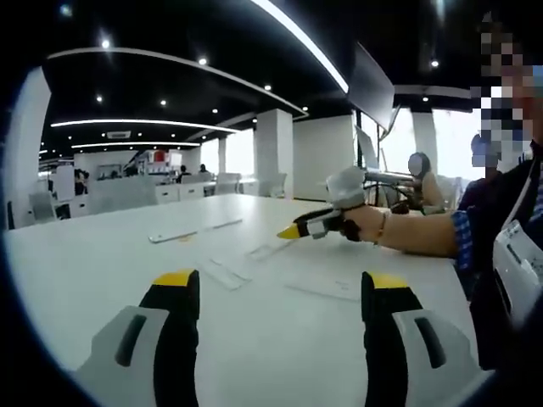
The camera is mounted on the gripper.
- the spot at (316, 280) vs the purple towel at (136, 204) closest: No purple towel visible.
